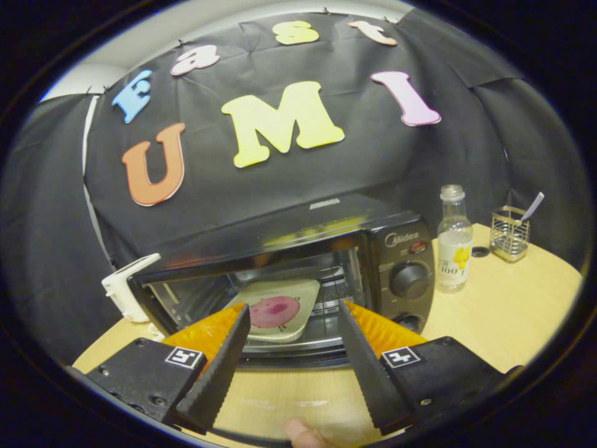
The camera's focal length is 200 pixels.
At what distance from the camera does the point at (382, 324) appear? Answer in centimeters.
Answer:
9.9 centimeters
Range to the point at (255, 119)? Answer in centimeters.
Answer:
54.2 centimeters
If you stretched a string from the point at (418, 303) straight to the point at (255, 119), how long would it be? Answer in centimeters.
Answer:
65.4 centimeters
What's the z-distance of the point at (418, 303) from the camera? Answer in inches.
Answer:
6.7 inches
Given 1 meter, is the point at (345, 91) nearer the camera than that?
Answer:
yes
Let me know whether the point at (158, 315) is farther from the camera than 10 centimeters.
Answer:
yes
